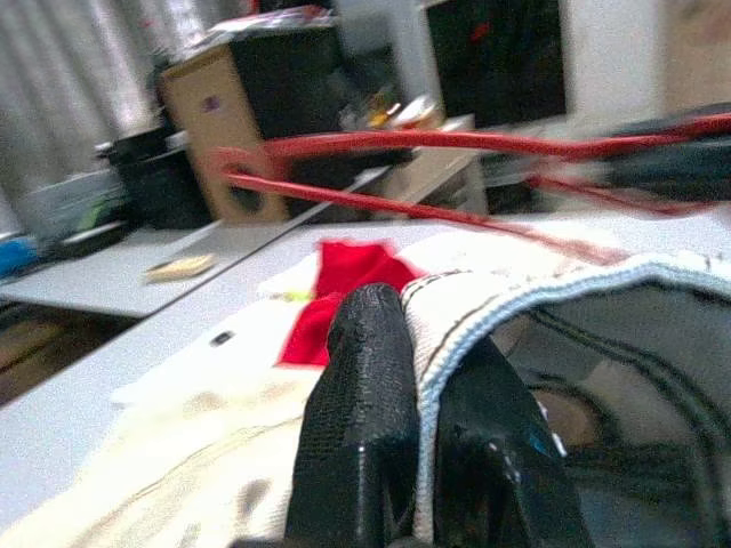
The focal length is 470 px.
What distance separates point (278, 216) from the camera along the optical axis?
0.913m

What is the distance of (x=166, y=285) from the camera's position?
80.1cm

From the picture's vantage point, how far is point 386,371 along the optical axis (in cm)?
6.1

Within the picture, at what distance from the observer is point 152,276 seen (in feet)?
2.796

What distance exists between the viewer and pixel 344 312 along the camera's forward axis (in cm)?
7.9

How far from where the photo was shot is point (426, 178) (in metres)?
1.210

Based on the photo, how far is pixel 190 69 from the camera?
885 millimetres

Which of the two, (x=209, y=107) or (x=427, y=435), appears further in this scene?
(x=209, y=107)

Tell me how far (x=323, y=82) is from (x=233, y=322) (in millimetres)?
600

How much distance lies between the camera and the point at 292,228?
86.2cm

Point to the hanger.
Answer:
(457, 143)

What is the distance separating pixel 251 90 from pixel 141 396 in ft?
1.935

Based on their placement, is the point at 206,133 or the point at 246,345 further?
the point at 206,133

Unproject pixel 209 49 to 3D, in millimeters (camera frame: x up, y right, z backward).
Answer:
(410, -289, -836)

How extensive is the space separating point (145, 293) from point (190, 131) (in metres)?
0.369

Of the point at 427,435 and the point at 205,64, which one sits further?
the point at 205,64

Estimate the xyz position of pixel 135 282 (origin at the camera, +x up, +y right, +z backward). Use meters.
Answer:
(-0.012, -0.437, -0.866)

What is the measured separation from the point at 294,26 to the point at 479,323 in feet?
3.271
